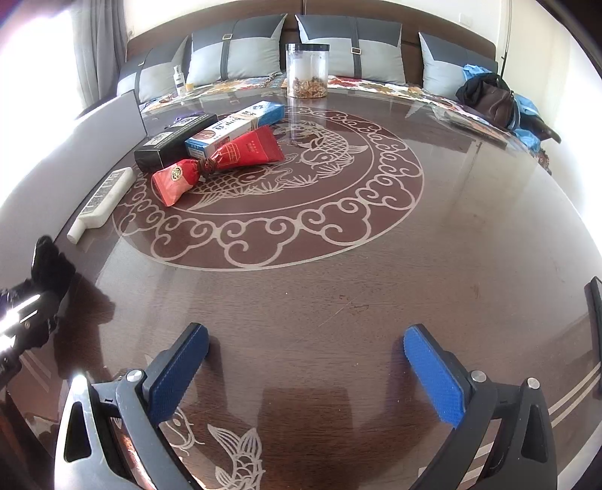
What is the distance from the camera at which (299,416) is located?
0.090m

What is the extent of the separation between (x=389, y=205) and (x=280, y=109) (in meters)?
0.212

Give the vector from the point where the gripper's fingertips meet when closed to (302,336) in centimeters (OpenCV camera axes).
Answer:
(-0.2, 0.3, -1.5)

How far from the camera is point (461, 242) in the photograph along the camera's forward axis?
153mm

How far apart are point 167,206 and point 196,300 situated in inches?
4.08

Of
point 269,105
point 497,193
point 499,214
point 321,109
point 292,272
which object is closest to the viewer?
point 292,272

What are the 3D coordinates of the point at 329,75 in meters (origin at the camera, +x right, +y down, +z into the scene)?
(0.121, -0.912, 0.886)

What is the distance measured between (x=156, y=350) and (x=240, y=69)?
1.308m

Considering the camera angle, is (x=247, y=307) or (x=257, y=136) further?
(x=257, y=136)

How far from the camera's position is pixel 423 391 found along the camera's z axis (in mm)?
94

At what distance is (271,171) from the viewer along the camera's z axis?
204 millimetres

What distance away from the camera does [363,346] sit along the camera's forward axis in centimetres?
11.1

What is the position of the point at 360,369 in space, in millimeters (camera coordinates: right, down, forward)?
(28, 54, 104)

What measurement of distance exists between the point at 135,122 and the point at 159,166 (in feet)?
0.664

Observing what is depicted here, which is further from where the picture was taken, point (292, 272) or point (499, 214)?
point (499, 214)

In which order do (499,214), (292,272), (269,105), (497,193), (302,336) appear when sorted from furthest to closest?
1. (269,105)
2. (497,193)
3. (499,214)
4. (292,272)
5. (302,336)

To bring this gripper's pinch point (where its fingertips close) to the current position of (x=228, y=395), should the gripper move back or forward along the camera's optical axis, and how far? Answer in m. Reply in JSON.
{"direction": "back", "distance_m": 0.034}

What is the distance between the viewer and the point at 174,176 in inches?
6.77

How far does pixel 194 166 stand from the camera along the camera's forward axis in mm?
177

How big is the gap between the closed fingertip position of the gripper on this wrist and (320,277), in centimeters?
2.7

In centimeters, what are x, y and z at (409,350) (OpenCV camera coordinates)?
(5.2, 4.6, 10.2)

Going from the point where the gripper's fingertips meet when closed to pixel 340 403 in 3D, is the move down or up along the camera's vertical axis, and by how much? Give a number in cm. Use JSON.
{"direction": "down", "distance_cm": 3.1}

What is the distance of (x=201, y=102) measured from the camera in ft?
1.350

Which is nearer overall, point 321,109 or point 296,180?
point 296,180

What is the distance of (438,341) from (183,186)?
0.729 ft

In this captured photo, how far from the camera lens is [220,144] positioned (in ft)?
0.703

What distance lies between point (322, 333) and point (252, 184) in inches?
5.46
